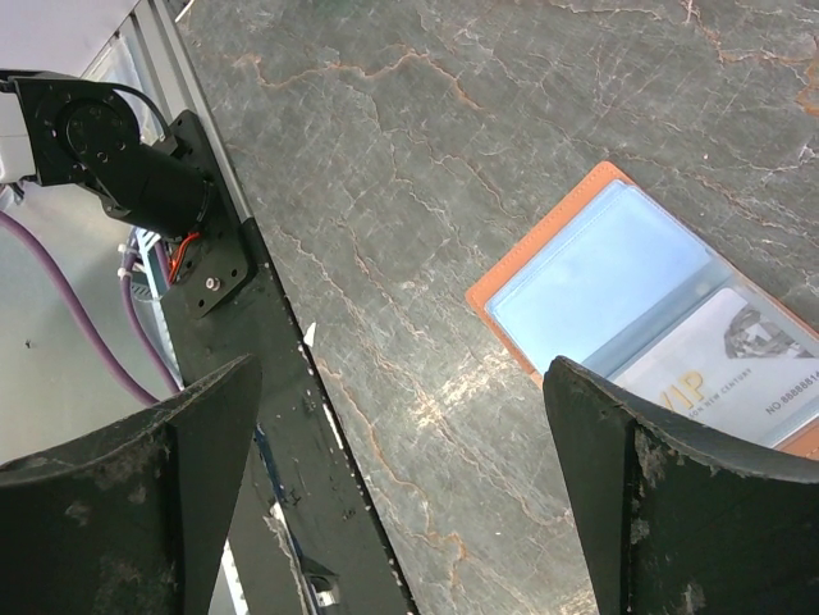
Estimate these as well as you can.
fingertips to the VIP credit card at pixel 726,370, forward component along the approach axis only? Tell me briefly. Answer: Something like 0.032 meters.
Should you shift left or right to be lined up with the VIP credit card at pixel 726,370? Tell me briefly. Answer: Should be right.
